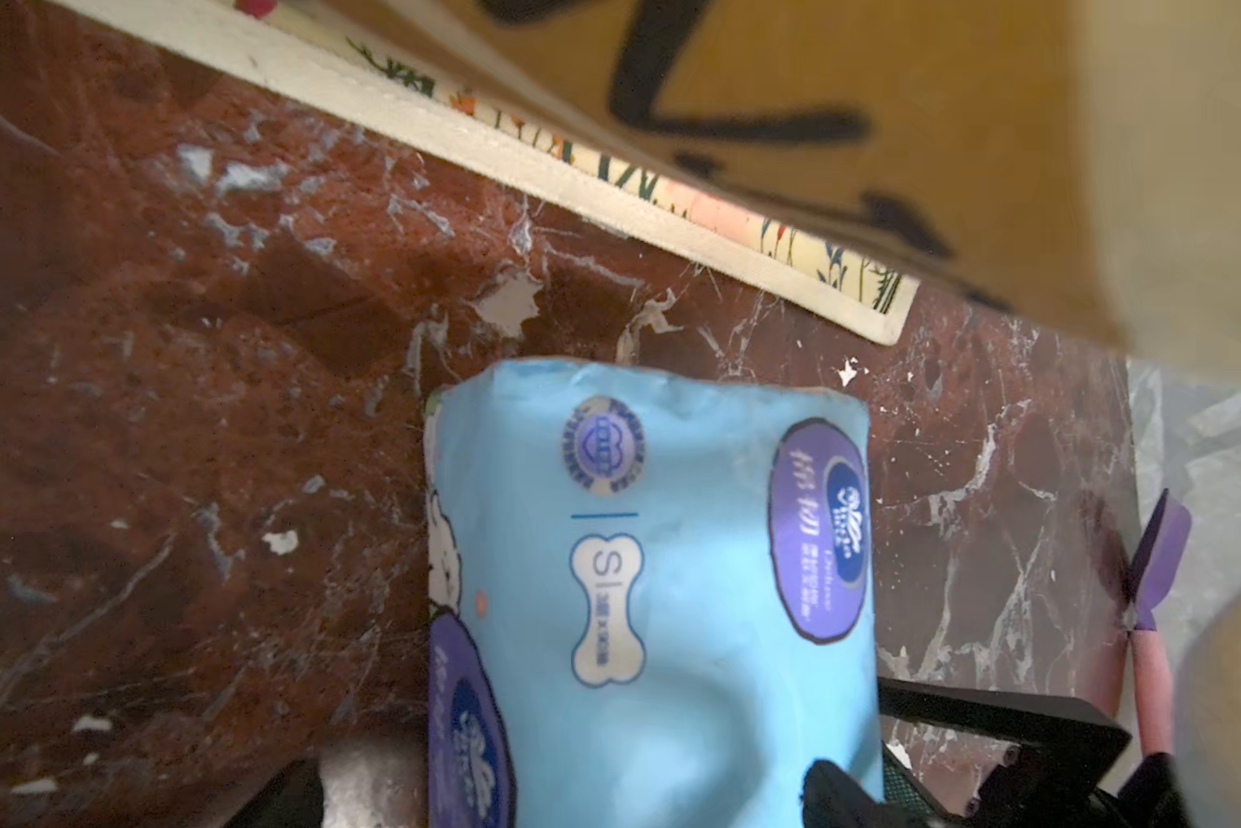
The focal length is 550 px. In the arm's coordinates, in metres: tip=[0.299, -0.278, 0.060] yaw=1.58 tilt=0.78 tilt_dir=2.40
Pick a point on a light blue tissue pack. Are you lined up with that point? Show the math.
Light blue tissue pack: pixel (655, 593)
Where the gripper would land, going straight down: (568, 791)
Error right in the picture ≈ 0.009 m
Error up in the picture ≈ 0.032 m
Picture right, in the arm's axes = (cos(yaw), sin(yaw)) = (cos(1.58), sin(1.58)) = (-0.009, 1.000)
Picture up, in the arm's axes = (-sin(yaw), cos(yaw)) = (-1.000, -0.009)
Move = error right · picture right + error up · picture up = 0.009 · (-0.009, 1.000) + 0.032 · (-1.000, -0.009) = (-0.032, 0.009) m
New position = tip + move = (0.299, -0.278) + (-0.032, 0.009) = (0.267, -0.269) m
Distance to move = √((-0.032)² + 0.009²) = 0.033 m
Lined up (within 0.02 m)? 0.033 ≥ 0.02, so no
